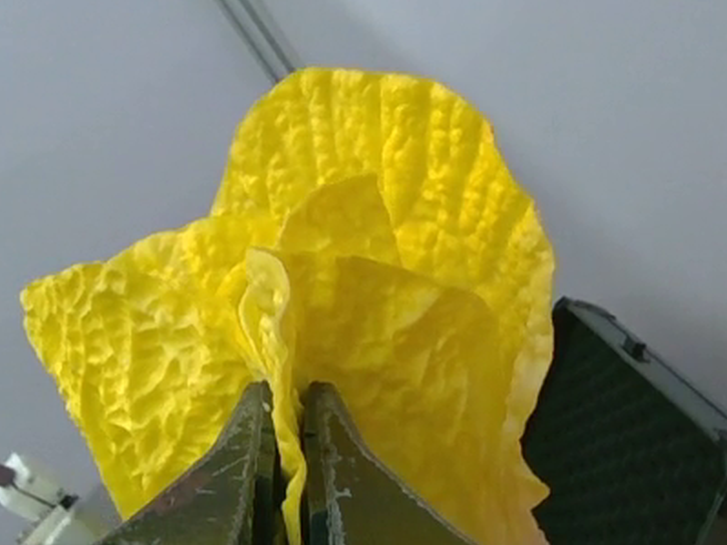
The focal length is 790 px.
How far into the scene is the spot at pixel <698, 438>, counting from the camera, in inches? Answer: The camera is 19.5 inches from the spot at pixel <698, 438>.
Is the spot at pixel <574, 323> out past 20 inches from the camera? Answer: yes
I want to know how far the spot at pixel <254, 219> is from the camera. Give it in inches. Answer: 6.4 inches or so.
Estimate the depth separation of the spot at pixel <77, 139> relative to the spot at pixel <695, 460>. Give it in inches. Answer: Depth difference is 11.4 inches.
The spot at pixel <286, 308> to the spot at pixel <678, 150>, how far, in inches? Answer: About 22.8 inches apart.
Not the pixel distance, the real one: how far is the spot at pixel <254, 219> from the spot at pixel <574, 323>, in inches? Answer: The distance is about 23.0 inches.
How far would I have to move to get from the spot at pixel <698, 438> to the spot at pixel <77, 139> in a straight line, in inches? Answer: 24.6 inches or so.
